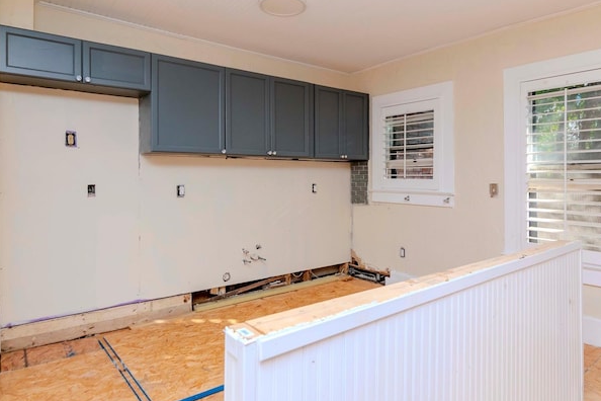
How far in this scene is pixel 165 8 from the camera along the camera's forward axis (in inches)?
120

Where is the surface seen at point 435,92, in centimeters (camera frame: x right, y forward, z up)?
(143, 399, 114)

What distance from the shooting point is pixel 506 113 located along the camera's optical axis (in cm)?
343

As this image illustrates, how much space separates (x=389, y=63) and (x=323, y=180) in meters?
1.58

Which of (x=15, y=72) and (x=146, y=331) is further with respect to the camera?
(x=146, y=331)

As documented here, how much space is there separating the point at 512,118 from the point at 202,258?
3.19m

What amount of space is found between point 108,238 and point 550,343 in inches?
128

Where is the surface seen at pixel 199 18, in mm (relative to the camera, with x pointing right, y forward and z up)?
(-849, 3236, 1532)

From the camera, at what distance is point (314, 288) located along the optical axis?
445 centimetres

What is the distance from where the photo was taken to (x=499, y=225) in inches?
138

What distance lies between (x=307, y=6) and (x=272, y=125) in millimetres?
1204

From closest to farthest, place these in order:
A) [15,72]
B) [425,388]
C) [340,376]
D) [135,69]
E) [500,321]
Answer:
1. [340,376]
2. [425,388]
3. [500,321]
4. [15,72]
5. [135,69]

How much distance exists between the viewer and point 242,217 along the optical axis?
4059mm

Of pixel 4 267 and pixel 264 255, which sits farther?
pixel 264 255

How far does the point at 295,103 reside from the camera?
13.3ft

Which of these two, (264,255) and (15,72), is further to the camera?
(264,255)

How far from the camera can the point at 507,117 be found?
3422mm

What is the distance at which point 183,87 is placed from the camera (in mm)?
3290

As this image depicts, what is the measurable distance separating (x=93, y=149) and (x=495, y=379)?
324cm

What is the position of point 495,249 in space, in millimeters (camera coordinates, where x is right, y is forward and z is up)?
(1835, 3537, -463)

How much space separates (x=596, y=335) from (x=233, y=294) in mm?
3251

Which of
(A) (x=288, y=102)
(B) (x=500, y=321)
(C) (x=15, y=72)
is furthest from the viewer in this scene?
(A) (x=288, y=102)

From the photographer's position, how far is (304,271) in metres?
4.65
